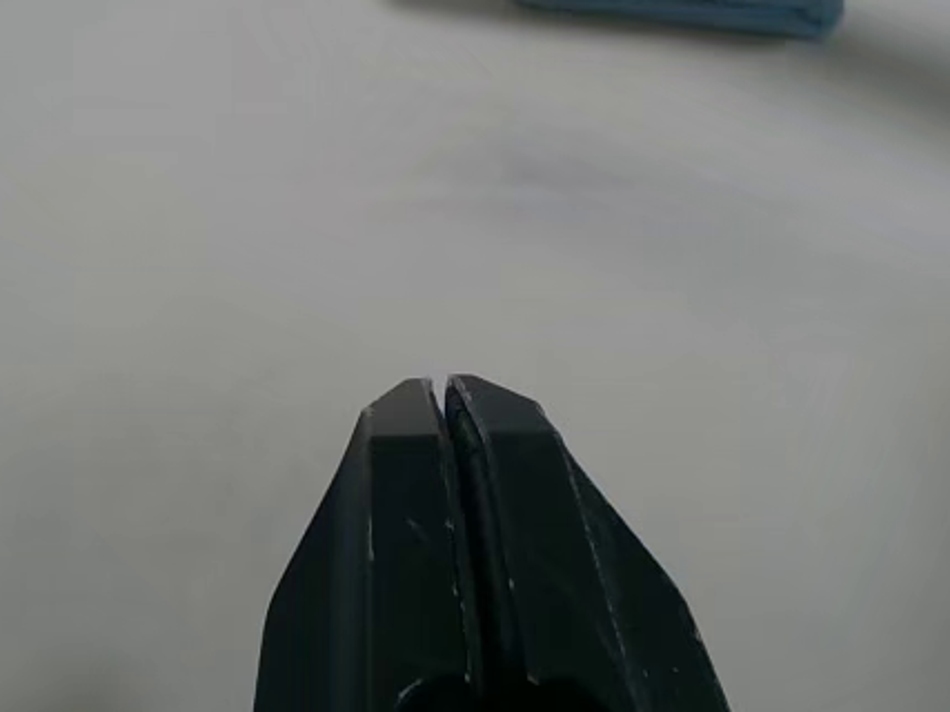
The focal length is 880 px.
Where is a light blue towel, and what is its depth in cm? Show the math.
Position in the image: (675, 1)
Edges: (517, 3), (844, 3)
Apparent size = 844 - 517 = 327 px
Real size: about 13.7 cm
Depth = focal length * real size / apparent size = 880 * 13.7 / 327 = 36.9 cm
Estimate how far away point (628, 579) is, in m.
0.066
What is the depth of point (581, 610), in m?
0.062
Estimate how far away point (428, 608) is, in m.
0.062
